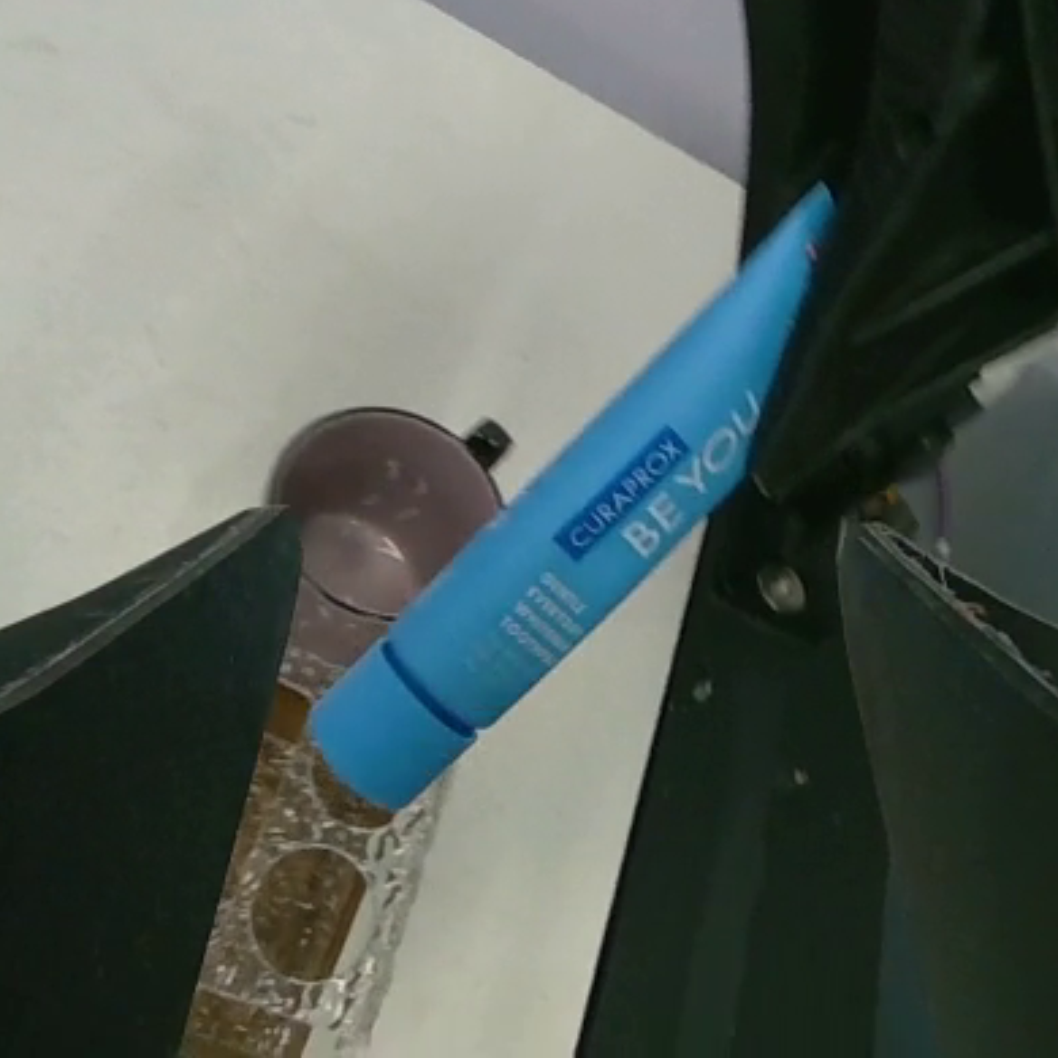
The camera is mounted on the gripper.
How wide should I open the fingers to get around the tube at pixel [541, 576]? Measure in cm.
3.0 cm

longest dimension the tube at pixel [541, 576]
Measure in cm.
13.0 cm

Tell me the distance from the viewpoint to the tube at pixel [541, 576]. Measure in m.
0.211 m

